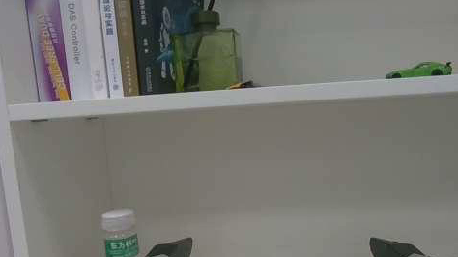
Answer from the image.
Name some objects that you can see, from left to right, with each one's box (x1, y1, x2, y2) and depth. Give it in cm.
- green glass bottle: [173, 11, 243, 92]; 52.9 cm
- green toy car: [386, 62, 452, 79]; 48.7 cm

